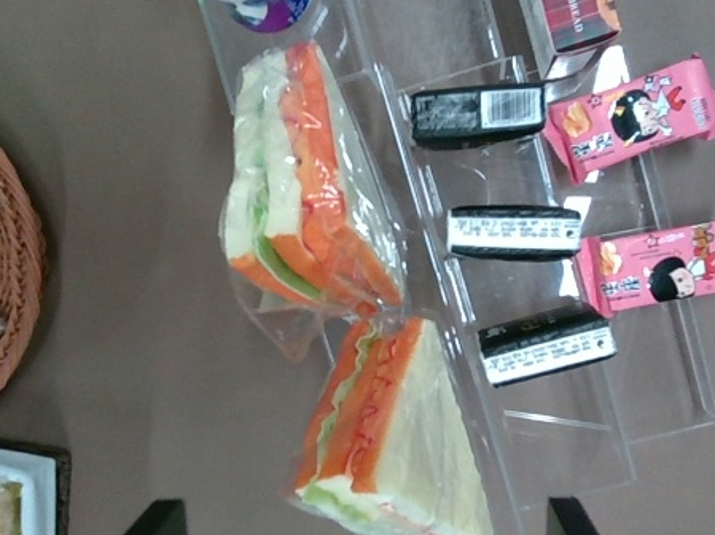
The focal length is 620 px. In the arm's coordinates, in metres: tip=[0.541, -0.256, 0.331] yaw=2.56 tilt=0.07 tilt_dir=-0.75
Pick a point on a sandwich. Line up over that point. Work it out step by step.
Sandwich: pixel (392, 454)
Where the gripper would land: (412, 374)
Offset right in the picture ~ -0.005 m
Offset up in the picture ~ -0.023 m
Picture right, in the arm's axes = (cos(yaw), sin(yaw)) = (cos(2.56), sin(2.56)) = (-0.836, 0.549)
Picture up, in the arm's axes = (-sin(yaw), cos(yaw)) = (-0.549, -0.836)
Move = offset right * picture right + offset up * picture up = -0.005 * (-0.836, 0.549) + (-0.023) * (-0.549, -0.836) = (0.017, 0.016) m
Goal = tip + move = (0.541, -0.256) + (0.017, 0.016) = (0.558, -0.240) m
Distance to move = sqrt(0.017**2 + 0.016**2) = 0.023 m
Already lined up (within 0.02 m)? 0.023 >= 0.02, so no
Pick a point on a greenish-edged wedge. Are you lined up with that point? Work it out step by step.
Greenish-edged wedge: pixel (312, 190)
Where the gripper would land: (412, 374)
Offset right in the picture ~ -0.037 m
Offset up in the picture ~ 0.085 m
Picture right, in the arm's axes = (cos(yaw), sin(yaw)) = (cos(2.56), sin(2.56)) = (-0.836, 0.549)
Picture up, in the arm's axes = (-sin(yaw), cos(yaw)) = (-0.549, -0.836)
Move = offset right * picture right + offset up * picture up = -0.037 * (-0.836, 0.549) + 0.085 * (-0.549, -0.836) = (-0.016, -0.091) m
Goal = tip + move = (0.541, -0.256) + (-0.016, -0.091) = (0.525, -0.347) m
Distance to move = sqrt((-0.016)**2 + (-0.091)**2) = 0.092 m
Lined up (within 0.02 m)? 0.092 >= 0.02, so no
